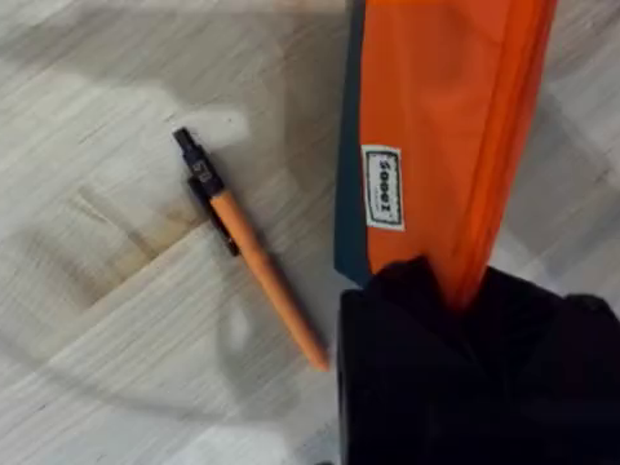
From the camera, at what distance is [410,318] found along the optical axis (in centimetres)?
15.1

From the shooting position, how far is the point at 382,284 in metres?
0.17

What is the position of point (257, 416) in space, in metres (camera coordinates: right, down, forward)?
(-0.029, 0.103, 0.263)

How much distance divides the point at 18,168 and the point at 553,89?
27.1 centimetres

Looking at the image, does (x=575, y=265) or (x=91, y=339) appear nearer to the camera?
(x=91, y=339)

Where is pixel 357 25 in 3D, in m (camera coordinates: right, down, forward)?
(0.022, -0.097, 0.221)

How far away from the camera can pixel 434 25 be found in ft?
0.55

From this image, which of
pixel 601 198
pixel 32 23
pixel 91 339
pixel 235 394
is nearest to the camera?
pixel 32 23

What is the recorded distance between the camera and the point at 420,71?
0.559 feet

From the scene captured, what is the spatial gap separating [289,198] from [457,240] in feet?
0.32

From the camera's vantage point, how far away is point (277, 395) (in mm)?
262

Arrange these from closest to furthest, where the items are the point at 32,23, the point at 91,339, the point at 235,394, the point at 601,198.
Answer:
1. the point at 32,23
2. the point at 91,339
3. the point at 235,394
4. the point at 601,198

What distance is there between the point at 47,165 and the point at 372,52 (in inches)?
5.86

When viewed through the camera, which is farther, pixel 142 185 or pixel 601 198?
pixel 601 198

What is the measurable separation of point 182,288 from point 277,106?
0.331ft

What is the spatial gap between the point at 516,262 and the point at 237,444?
0.19 m

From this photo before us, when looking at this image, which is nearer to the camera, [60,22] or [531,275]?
[60,22]

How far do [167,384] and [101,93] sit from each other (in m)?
0.14

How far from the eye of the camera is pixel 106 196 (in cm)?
22.0

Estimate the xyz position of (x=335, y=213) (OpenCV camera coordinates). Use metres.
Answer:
(0.013, -0.010, 0.239)

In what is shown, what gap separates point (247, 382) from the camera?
257mm

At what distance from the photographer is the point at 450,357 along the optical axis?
0.13 metres

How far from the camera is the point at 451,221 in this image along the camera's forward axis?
0.553 ft
